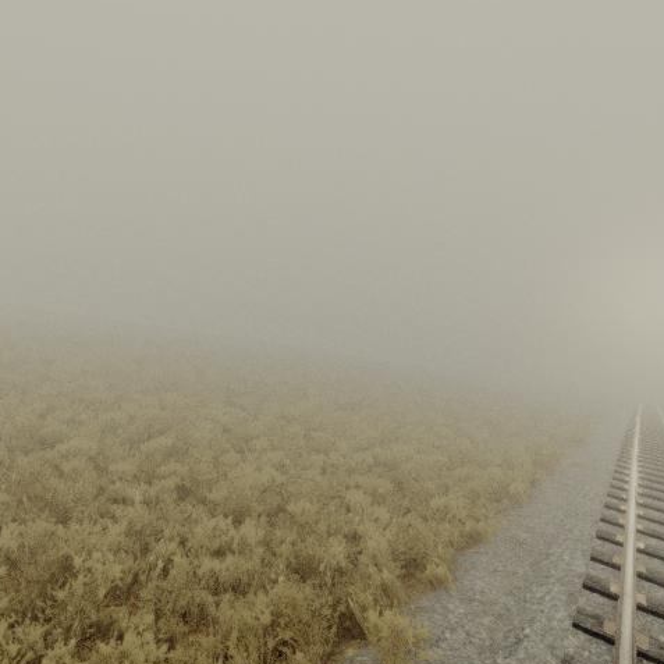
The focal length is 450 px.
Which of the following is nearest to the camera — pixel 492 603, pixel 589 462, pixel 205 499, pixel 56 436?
pixel 492 603

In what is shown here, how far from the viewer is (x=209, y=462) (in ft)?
28.9

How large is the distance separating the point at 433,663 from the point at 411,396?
2148cm

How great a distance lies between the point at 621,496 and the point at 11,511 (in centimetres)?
1166

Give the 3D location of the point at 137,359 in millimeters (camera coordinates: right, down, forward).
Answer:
(-9725, 1421, 22814)

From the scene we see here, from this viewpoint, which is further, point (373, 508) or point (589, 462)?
point (589, 462)

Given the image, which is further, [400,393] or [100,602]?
[400,393]

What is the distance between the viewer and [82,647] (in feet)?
15.0

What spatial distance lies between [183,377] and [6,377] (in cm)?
666

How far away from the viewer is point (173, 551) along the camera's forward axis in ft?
19.9

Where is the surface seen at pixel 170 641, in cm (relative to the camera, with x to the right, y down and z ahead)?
(-165, 319, 486)

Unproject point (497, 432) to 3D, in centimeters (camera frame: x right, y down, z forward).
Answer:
(678, 411, 1821)

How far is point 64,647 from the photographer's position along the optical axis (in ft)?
13.5

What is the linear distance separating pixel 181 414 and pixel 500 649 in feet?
31.2

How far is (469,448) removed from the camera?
13424 millimetres

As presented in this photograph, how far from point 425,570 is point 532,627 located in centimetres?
172

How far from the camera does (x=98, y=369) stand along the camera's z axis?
1810 centimetres

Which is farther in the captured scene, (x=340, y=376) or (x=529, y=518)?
(x=340, y=376)

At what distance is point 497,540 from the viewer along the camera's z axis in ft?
23.7

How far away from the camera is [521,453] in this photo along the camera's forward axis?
47.6 ft

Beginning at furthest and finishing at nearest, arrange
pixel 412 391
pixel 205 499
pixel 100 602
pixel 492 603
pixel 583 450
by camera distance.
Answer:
pixel 412 391
pixel 583 450
pixel 205 499
pixel 492 603
pixel 100 602

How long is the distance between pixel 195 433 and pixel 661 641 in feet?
29.8
